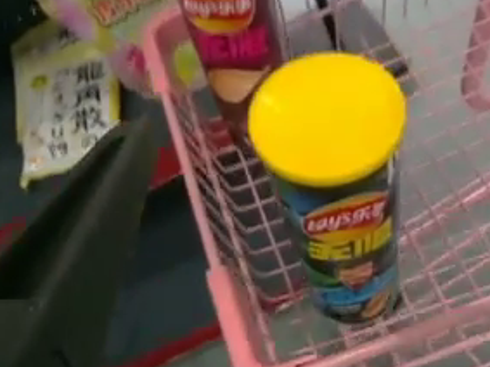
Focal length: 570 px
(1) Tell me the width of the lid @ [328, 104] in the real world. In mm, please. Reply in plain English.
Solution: The lid @ [328, 104] is approximately 66 mm in width.
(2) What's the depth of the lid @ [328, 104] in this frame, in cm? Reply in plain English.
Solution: From where the picture was taken, the lid @ [328, 104] is about 24 cm away.
